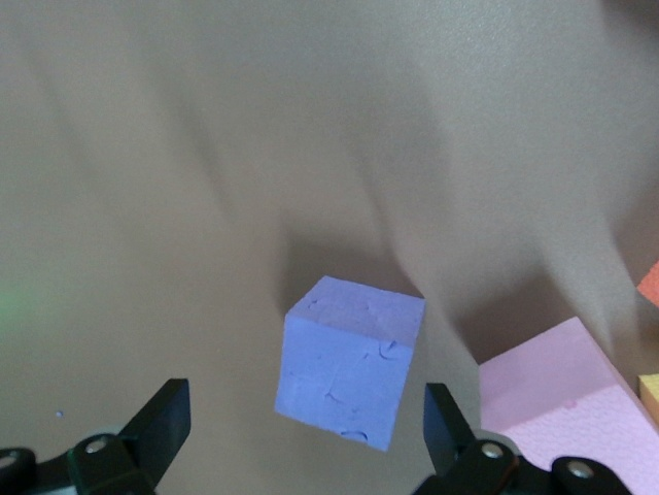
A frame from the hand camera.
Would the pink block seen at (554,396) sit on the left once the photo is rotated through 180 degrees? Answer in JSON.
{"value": "yes"}
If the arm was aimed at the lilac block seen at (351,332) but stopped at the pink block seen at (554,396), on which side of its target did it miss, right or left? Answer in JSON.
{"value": "right"}
